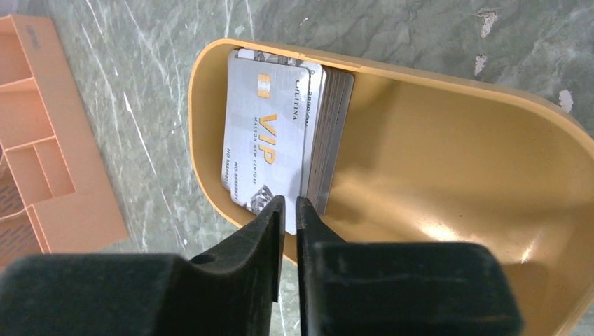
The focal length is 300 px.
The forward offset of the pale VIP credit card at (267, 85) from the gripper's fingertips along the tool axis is 4.3 cm.
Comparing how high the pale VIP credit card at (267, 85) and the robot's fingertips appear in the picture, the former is higher.
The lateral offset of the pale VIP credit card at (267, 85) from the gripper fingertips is 1.2 cm left.
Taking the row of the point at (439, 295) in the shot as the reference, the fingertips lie above it.
